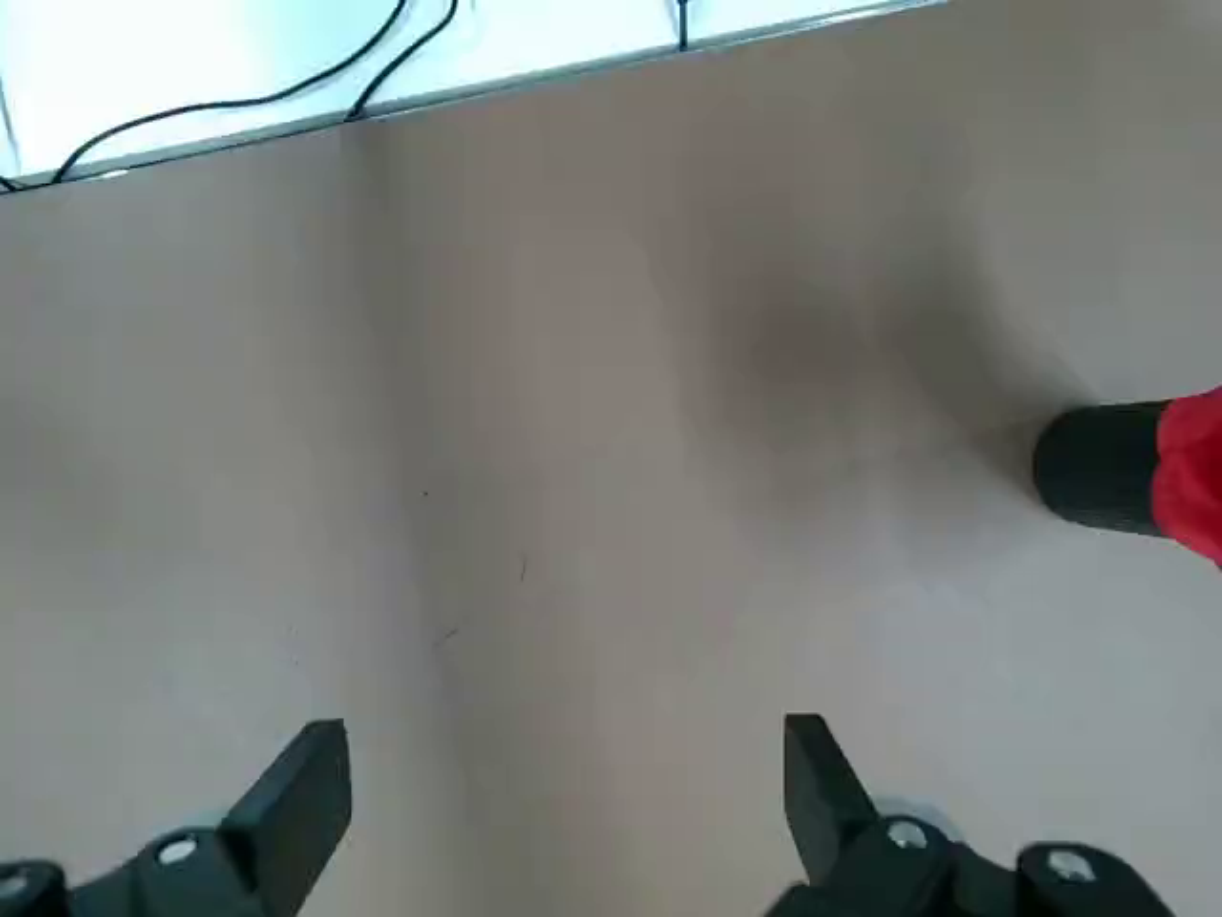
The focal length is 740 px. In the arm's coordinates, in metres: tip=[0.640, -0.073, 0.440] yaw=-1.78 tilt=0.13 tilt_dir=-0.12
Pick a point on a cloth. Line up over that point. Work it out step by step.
Cloth: at (1190, 428)
Where the gripper would land: (611, 535)
Error right in the picture ≈ 0.238 m
Error up in the picture ≈ 0.068 m
Picture right, in the arm's axes = (cos(yaw), sin(yaw)) = (cos(-1.78), sin(-1.78)) = (-0.208, -0.978)
Picture up, in the arm's axes = (-sin(yaw), cos(yaw)) = (0.978, -0.208)
Move = error right · picture right + error up · picture up = 0.238 · (-0.208, -0.978) + 0.068 · (0.978, -0.208) = (0.017, -0.247) m
Target = tip + move = (0.640, -0.073) + (0.017, -0.247) = (0.657, -0.320) m
Distance to move = √(0.017² + (-0.247)²) = 0.248 m
Lined up to begin with (within 0.02 m)? 0.248 ≥ 0.02, so no
